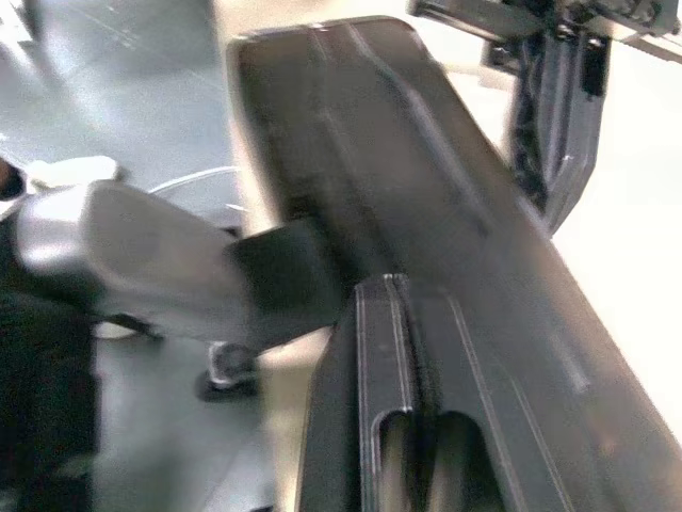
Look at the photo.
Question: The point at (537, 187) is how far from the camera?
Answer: 145mm

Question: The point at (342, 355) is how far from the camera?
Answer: 67mm

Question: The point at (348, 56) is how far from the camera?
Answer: 145mm

